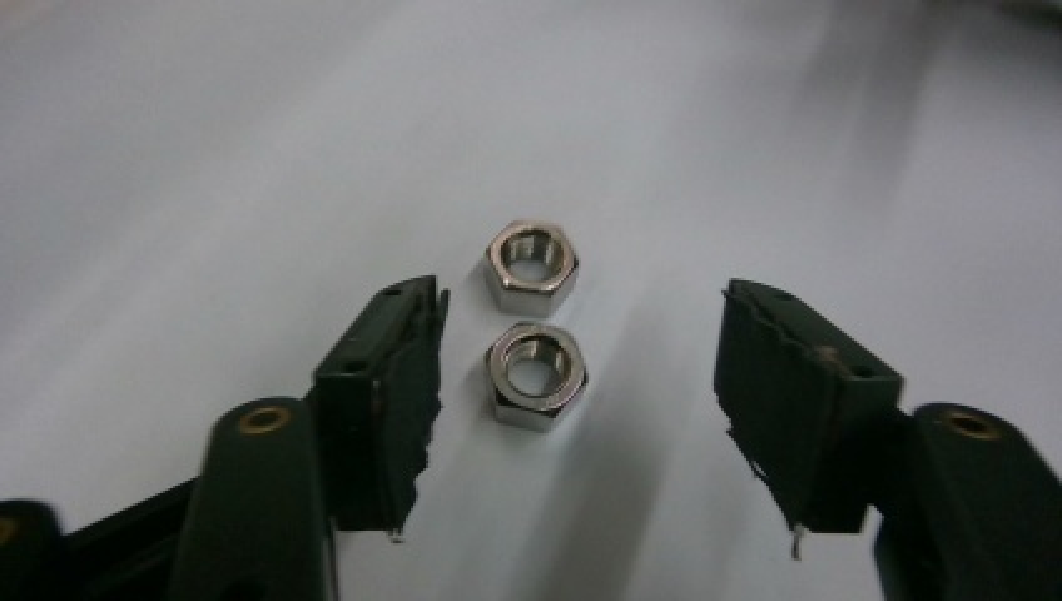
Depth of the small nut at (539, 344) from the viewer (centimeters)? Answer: 12.6 cm
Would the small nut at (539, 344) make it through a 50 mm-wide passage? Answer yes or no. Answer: yes
